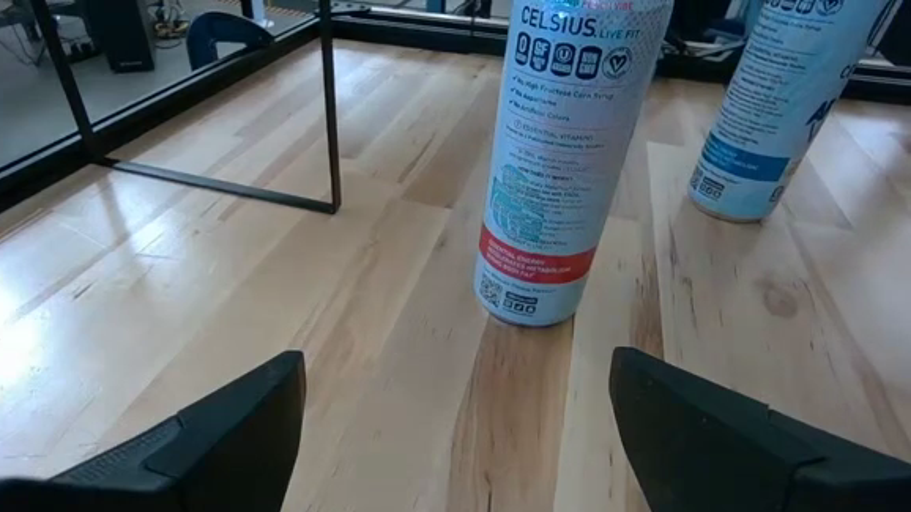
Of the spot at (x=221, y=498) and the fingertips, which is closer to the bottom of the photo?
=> the spot at (x=221, y=498)
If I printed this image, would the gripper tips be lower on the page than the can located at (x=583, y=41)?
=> yes
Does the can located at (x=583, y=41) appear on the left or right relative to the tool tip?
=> right
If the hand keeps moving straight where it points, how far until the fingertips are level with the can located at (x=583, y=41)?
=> 94 mm
